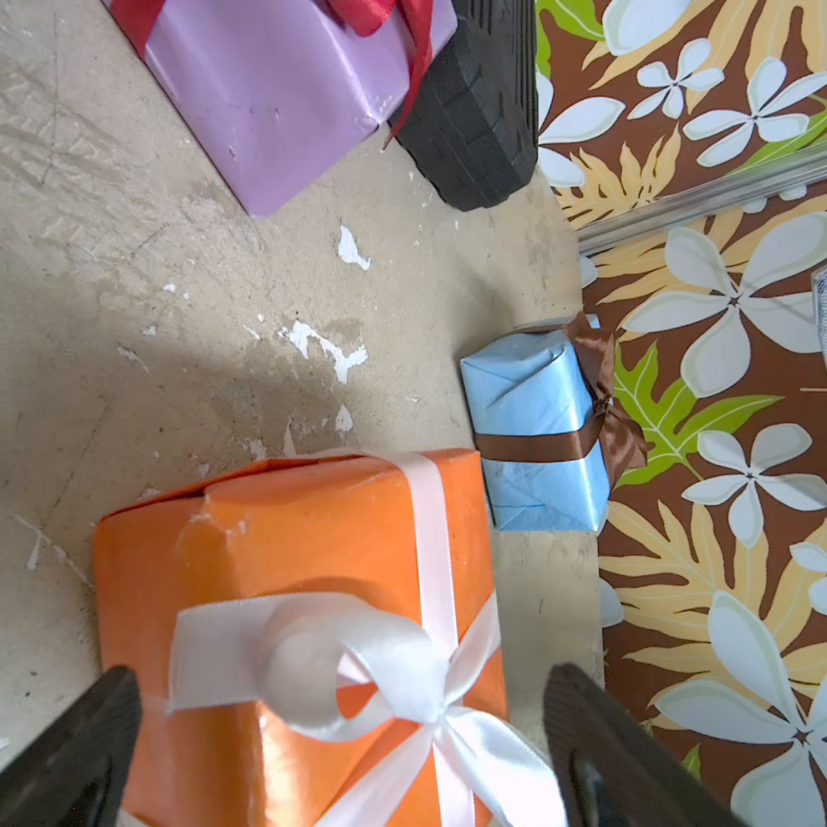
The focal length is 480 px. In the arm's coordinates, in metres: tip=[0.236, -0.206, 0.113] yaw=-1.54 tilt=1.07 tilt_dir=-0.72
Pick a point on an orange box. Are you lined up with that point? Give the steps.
Orange box: pixel (289, 526)
Going straight down, the gripper lands at: (313, 684)
Error right in the image ≈ 0.003 m
Error up in the image ≈ 0.031 m
Image right, in the arm's axes = (cos(yaw), sin(yaw)) = (cos(-1.54), sin(-1.54)) = (0.031, -1.000)
Image up, in the arm's axes = (-sin(yaw), cos(yaw)) = (1.000, 0.031)
Move = error right × image right + error up × image up = 0.003 × (0.031, -1.000) + 0.031 × (1.000, 0.031) = (0.031, -0.002) m
New position = tip + move = (0.236, -0.206) + (0.031, -0.002) = (0.267, -0.208) m
Length of the move = √(0.031² + (-0.002)²) = 0.031 m
Lined up (within 0.02 m)? 0.031 ≥ 0.02, so no
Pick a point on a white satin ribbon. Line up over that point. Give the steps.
White satin ribbon: pixel (279, 648)
Going straight down, the gripper lands at: (313, 684)
Error right in the image ≈ -0.004 m
Error up in the image ≈ 0.006 m
Image right, in the arm's axes = (cos(yaw), sin(yaw)) = (cos(-1.54), sin(-1.54)) = (0.031, -1.000)
Image up, in the arm's axes = (-sin(yaw), cos(yaw)) = (1.000, 0.031)
Move = error right × image right + error up × image up = -0.004 × (0.031, -1.000) + 0.006 × (1.000, 0.031) = (0.006, 0.004) m
New position = tip + move = (0.236, -0.206) + (0.006, 0.004) = (0.242, -0.202) m
Length of the move = √(0.006² + 0.004²) = 0.007 m
Lined up already (within 0.02 m)? 0.007 < 0.02, so yes
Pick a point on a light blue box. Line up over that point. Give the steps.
Light blue box: pixel (521, 378)
Going straight down, the gripper lands at: (313, 684)
Error right in the image ≈ 0.253 m
Error up in the image ≈ 0.134 m
Image right, in the arm's axes = (cos(yaw), sin(yaw)) = (cos(-1.54), sin(-1.54)) = (0.031, -1.000)
Image up, in the arm's axes = (-sin(yaw), cos(yaw)) = (1.000, 0.031)
Move = error right × image right + error up × image up = 0.253 × (0.031, -1.000) + 0.134 × (1.000, 0.031) = (0.142, -0.249) m
New position = tip + move = (0.236, -0.206) + (0.142, -0.249) = (0.378, -0.455) m
Length of the move = √(0.142² + (-0.249)²) = 0.287 m
Lined up already (within 0.02 m)? 0.287 ≥ 0.02, so no
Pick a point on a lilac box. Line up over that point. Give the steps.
Lilac box: pixel (279, 87)
Going straight down, the gripper lands at: (313, 684)
Error right in the image ≈ 0.015 m (as if seen from straight overhead; perspective puts the point's pixel left of the landing spot)
Error up in the image ≈ 0.179 m
Image right, in the arm's axes = (cos(yaw), sin(yaw)) = (cos(-1.54), sin(-1.54)) = (0.031, -1.000)
Image up, in the arm's axes = (-sin(yaw), cos(yaw)) = (1.000, 0.031)
Move = error right × image right + error up × image up = 0.015 × (0.031, -1.000) + 0.179 × (1.000, 0.031) = (0.179, -0.009) m
New position = tip + move = (0.236, -0.206) + (0.179, -0.009) = (0.415, -0.215) m
Length of the move = √(0.179² + (-0.009)²) = 0.179 m
Lined up already (within 0.02 m)? 0.179 ≥ 0.02, so no
